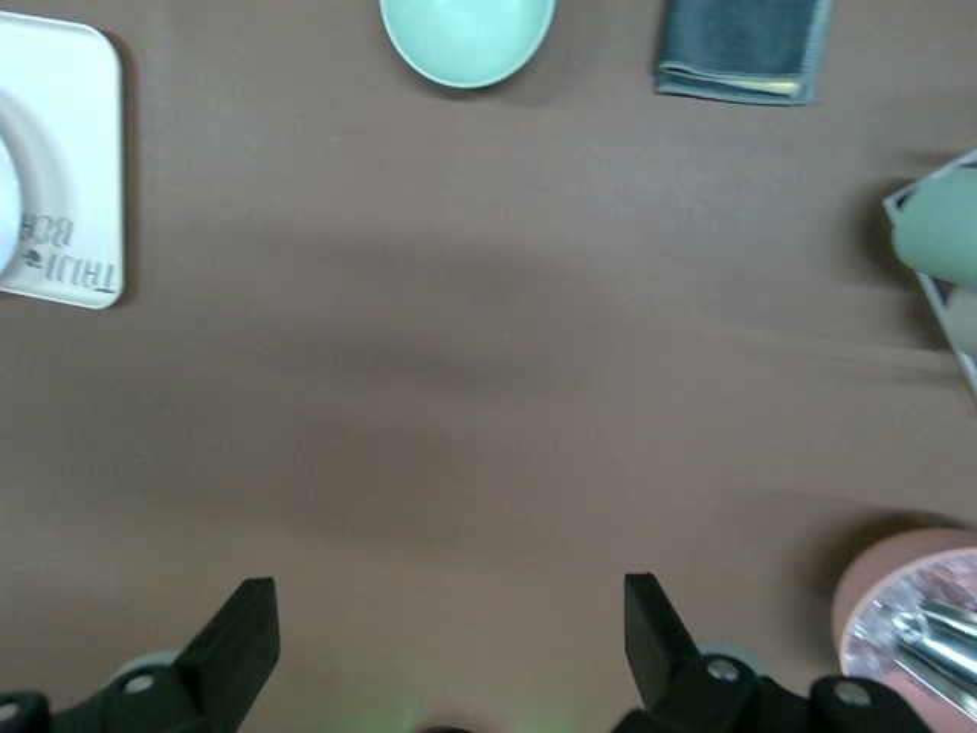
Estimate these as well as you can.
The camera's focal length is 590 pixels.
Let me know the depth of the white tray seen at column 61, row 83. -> 56.1 cm
